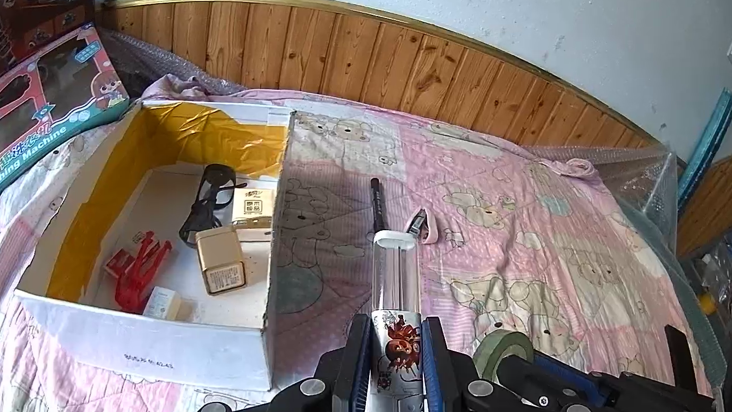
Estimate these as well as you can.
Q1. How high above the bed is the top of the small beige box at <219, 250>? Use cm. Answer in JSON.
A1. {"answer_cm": 4.7}

